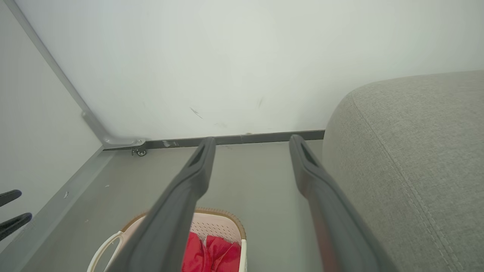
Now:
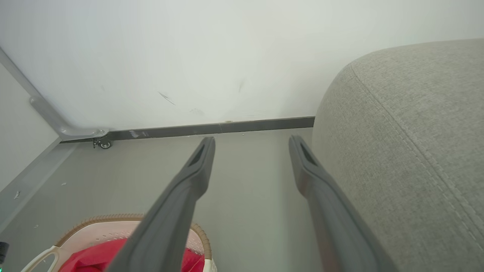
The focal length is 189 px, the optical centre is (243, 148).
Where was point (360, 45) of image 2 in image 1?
[363, 70]
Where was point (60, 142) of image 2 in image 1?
[103, 149]
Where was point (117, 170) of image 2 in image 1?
[152, 174]
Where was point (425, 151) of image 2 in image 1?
[394, 158]
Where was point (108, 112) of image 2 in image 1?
[145, 125]
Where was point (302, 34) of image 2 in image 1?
[314, 63]
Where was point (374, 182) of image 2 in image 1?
[364, 179]
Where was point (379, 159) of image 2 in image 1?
[367, 164]
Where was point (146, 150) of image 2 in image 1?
[176, 158]
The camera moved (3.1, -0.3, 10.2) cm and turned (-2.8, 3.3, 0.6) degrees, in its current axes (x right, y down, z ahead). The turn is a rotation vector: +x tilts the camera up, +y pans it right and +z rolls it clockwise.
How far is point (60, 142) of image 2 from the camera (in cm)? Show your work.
In image 1: (103, 149)
Lens distortion: too large to triangulate
Depth by eye ≈ 75.7 cm
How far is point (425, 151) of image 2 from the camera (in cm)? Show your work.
In image 1: (394, 158)
Lens distortion: small
With the camera's turn undone = (394, 158) rotated by (2.8, -3.3, -0.6) degrees = (377, 147)
Disparity in x = 377 − 425 = -48 px
Pixels from centre = 377 − 243 = 134 px
Depth = (focal length × move right − pixels from centre × move ahead) / disparity = (189 × 3.1 − 134 × 10.2) / (-48) = (585.9 − 1366.8) / (-48) = -780.9 / (-48) = 16.3 cm
